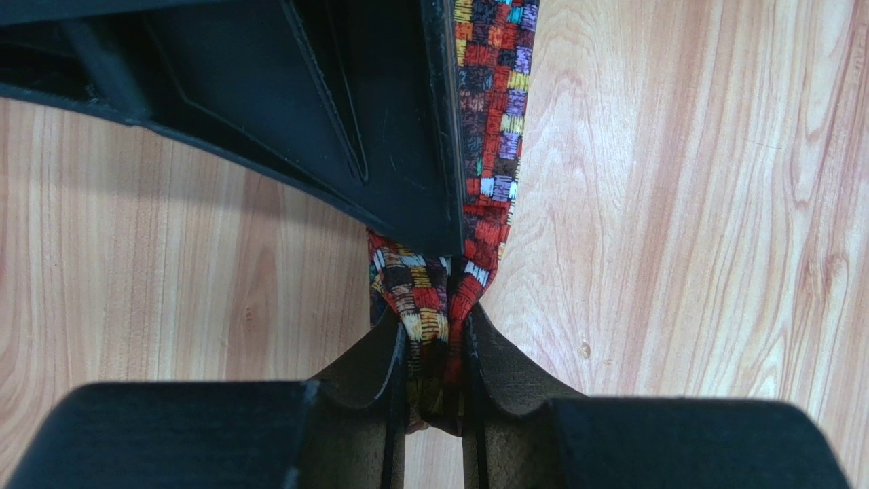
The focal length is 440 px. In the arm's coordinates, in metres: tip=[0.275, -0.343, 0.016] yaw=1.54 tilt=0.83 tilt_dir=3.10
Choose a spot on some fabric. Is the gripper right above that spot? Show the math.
Fabric: pixel (430, 287)
Spot straight below the gripper: (438, 304)
Error right in the image ~ -0.002 m
Error up in the image ~ 0.009 m
Image right, in the arm's axes = (cos(yaw), sin(yaw)) = (cos(1.54), sin(1.54)) = (0.031, 1.000)
Image up, in the arm's axes = (-sin(yaw), cos(yaw)) = (-1.000, 0.031)
Move = error right * image right + error up * image up = -0.002 * (0.031, 1.000) + 0.009 * (-1.000, 0.031) = (-0.009, -0.002) m
Goal = tip + move = (0.275, -0.343) + (-0.009, -0.002) = (0.266, -0.345) m
Distance to move = sqrt((-0.009)**2 + (-0.002)**2) = 0.009 m
Lined up (within 0.02 m)? 0.009 < 0.02, so yes
